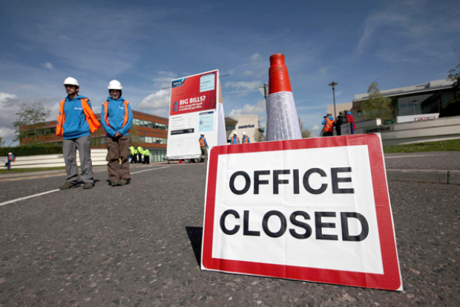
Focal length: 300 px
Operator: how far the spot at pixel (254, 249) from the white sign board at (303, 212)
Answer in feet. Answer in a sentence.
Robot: As the crow flies, the spot at pixel (254, 249) to the white sign board at (303, 212) is 0.9ft.
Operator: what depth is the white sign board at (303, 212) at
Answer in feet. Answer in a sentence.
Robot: The z-distance from the camera to the white sign board at (303, 212) is 4.4ft.
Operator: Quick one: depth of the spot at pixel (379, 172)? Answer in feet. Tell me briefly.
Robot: The spot at pixel (379, 172) sits 4.2ft from the camera.
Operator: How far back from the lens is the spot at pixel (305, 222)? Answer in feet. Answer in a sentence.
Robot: Seen from the camera, the spot at pixel (305, 222) lies at a depth of 4.3ft.
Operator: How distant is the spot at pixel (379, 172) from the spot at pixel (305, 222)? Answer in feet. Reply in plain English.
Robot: Straight-line distance, the spot at pixel (305, 222) to the spot at pixel (379, 172): 1.2ft.
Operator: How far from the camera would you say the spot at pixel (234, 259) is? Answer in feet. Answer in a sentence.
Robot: The range from the camera to the spot at pixel (234, 259) is 4.5ft.
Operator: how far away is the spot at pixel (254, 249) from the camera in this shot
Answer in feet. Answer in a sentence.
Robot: The spot at pixel (254, 249) has a depth from the camera of 4.4ft.
